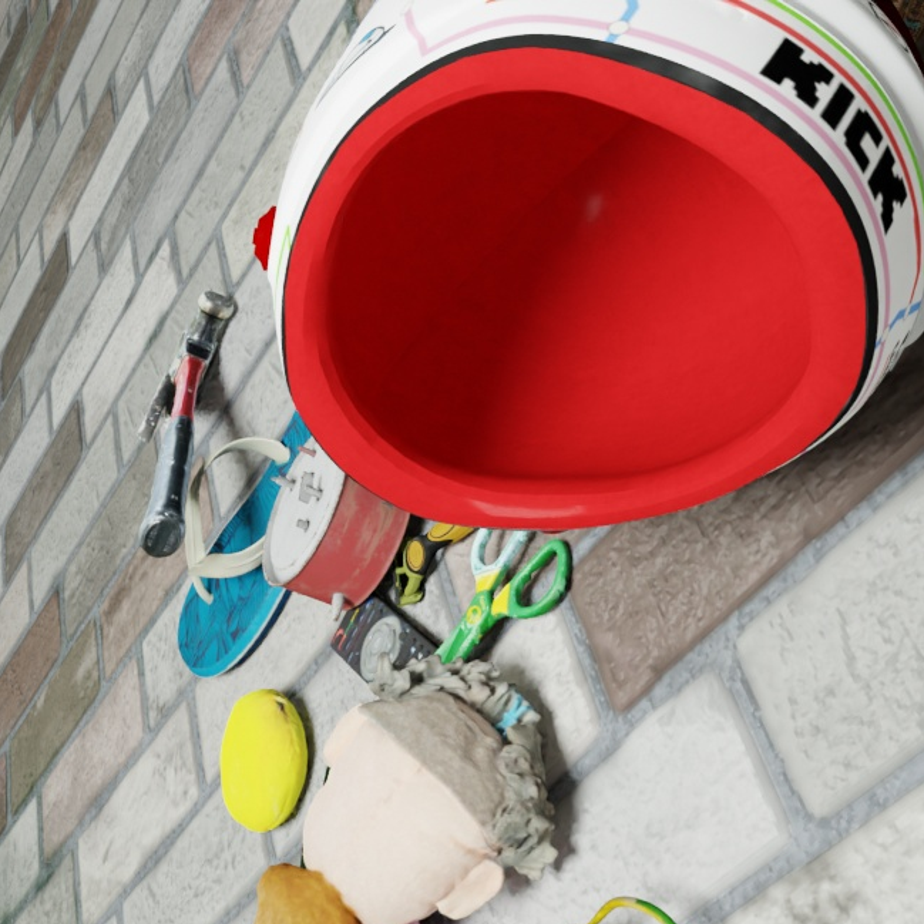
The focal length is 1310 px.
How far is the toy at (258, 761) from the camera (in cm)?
86.1
